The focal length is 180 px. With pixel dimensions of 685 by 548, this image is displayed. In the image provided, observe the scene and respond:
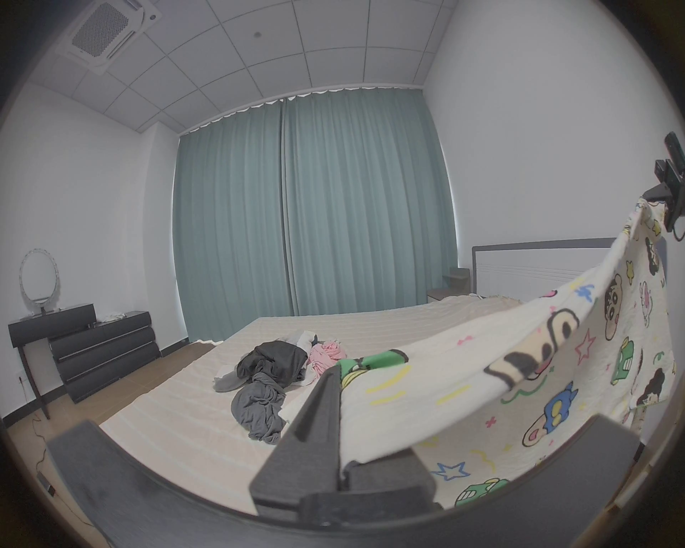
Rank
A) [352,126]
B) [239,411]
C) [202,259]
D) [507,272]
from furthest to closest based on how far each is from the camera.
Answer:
[202,259] → [352,126] → [507,272] → [239,411]

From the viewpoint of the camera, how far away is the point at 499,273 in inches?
43.67

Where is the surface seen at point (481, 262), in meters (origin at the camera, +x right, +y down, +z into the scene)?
(1.178, -0.096, 1.324)

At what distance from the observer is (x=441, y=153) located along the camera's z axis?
163.4 centimetres

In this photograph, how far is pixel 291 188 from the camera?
1.716 m

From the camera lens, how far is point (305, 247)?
1.757 m

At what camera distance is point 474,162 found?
1.192m

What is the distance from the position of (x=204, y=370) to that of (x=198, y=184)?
7.115 feet

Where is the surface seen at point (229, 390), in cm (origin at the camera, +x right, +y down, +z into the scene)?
(-41.6, 43.8, 55.3)

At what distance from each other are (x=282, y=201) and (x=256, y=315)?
4.009 feet

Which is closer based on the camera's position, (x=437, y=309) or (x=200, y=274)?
(x=437, y=309)

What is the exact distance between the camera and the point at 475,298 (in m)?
1.316

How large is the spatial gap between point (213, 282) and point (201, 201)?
3.209ft

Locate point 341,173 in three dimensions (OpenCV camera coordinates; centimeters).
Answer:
(0.4, -99.7, 169.2)

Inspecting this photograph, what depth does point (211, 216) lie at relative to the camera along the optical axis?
1783mm

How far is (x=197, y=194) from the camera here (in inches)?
69.57

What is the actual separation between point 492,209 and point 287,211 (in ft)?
5.924

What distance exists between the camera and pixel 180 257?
1843 mm

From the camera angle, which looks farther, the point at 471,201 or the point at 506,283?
the point at 471,201

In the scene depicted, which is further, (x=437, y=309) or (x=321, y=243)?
(x=321, y=243)

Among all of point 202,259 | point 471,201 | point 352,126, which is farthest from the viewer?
point 202,259

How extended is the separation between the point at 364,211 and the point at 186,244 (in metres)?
2.123

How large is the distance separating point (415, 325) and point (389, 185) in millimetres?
1341
